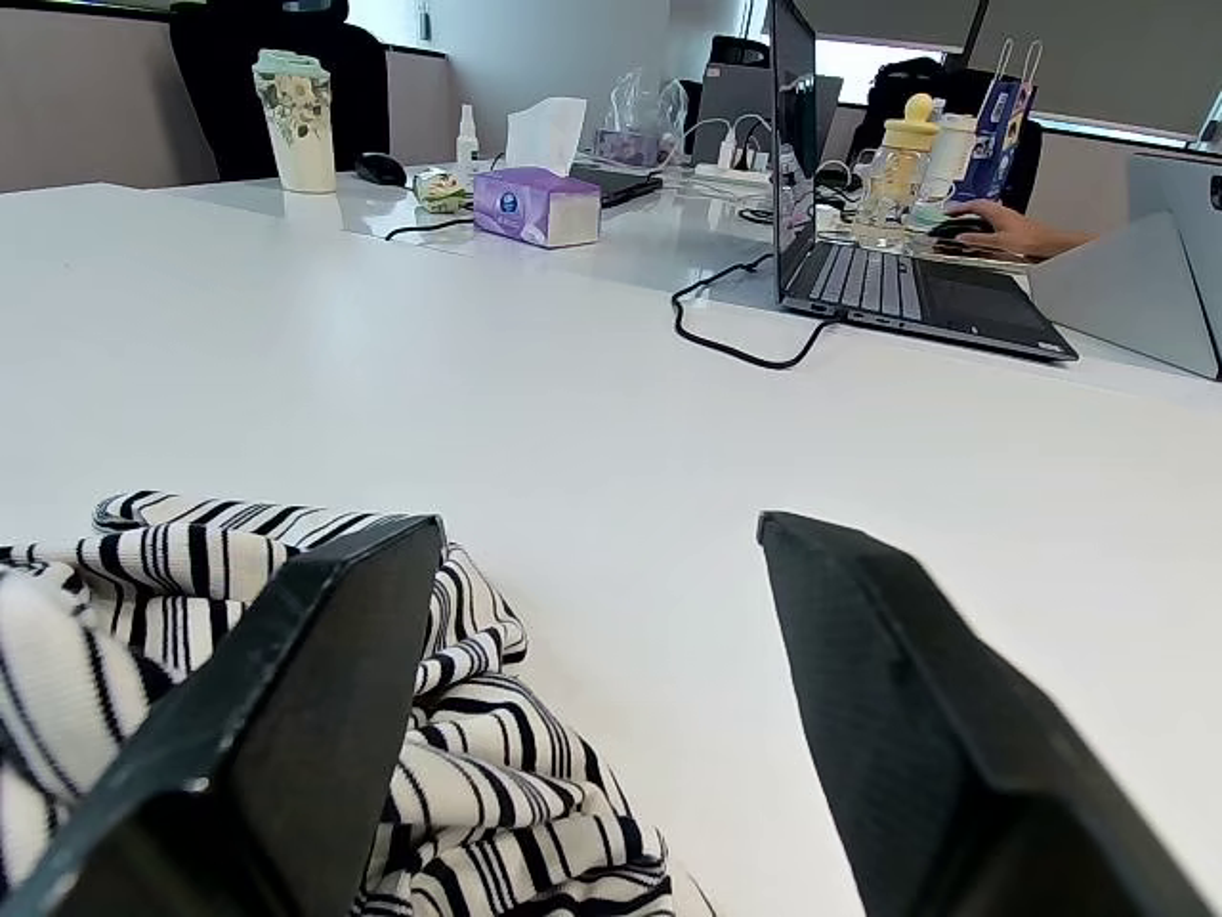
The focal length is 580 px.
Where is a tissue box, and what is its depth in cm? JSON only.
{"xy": [527, 205], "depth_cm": 63.5}
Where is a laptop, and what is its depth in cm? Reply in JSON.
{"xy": [961, 304], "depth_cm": 58.5}
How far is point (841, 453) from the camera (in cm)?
33.0
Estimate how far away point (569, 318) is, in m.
0.470
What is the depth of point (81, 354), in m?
0.340
